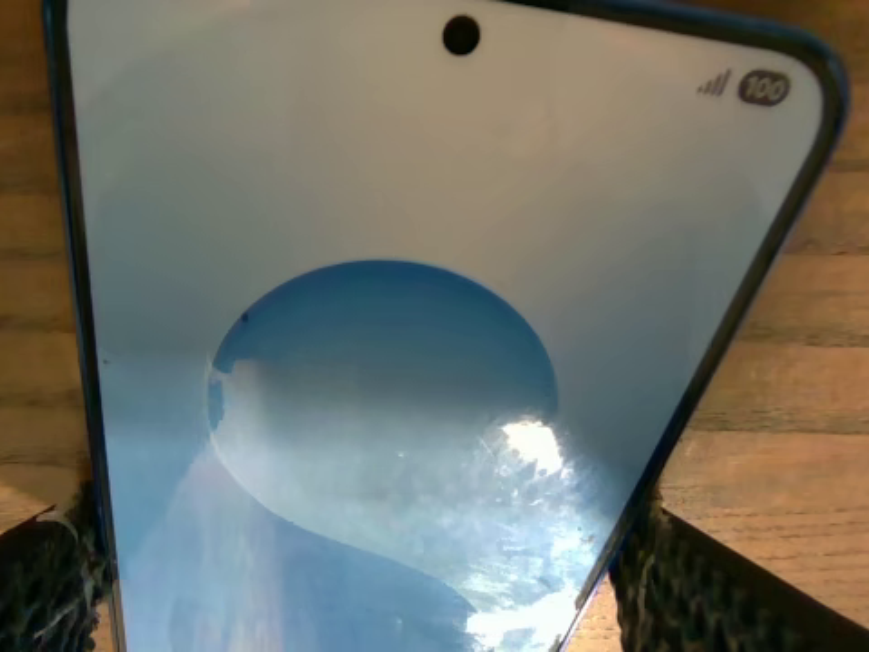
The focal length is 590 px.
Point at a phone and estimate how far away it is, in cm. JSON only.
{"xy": [431, 207], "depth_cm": 6.2}
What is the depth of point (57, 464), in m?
0.09
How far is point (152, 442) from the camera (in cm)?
8.0
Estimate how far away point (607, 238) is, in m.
0.06
